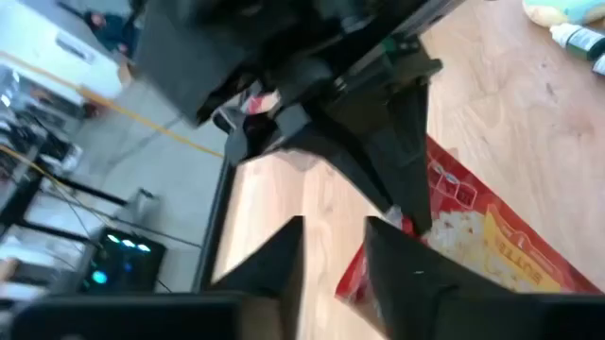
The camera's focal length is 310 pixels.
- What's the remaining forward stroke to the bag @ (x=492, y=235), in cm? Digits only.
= 3.3
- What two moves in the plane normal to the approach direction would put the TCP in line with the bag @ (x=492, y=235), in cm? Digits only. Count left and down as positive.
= [-8.1, 2.4]
